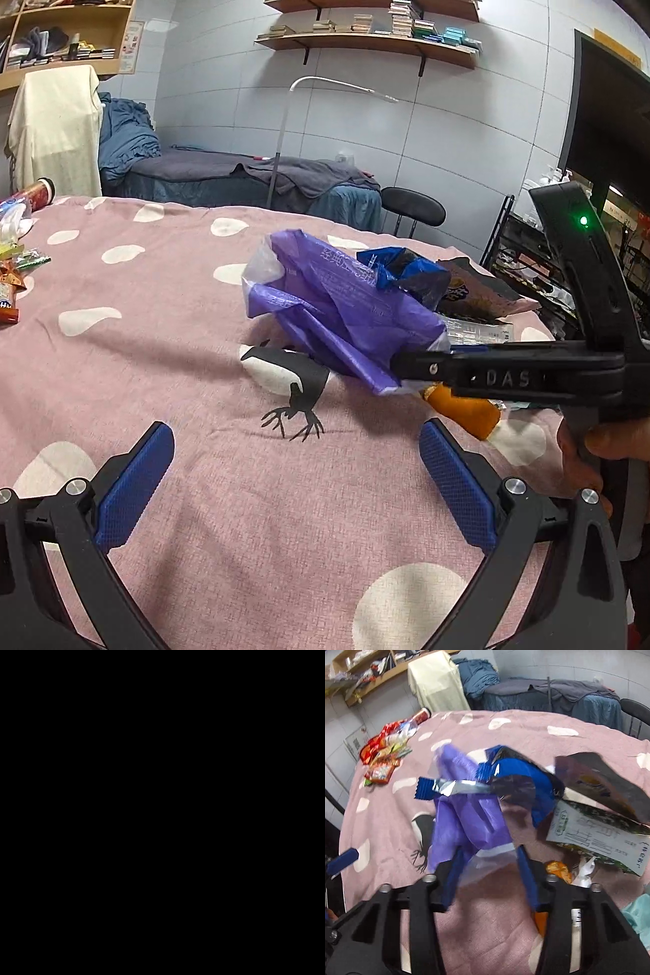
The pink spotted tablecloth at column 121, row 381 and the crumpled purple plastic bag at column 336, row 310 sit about 16.0 cm from each other.
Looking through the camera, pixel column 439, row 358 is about 16.0 cm away.
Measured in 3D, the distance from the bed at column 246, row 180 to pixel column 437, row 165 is 89.2 cm.
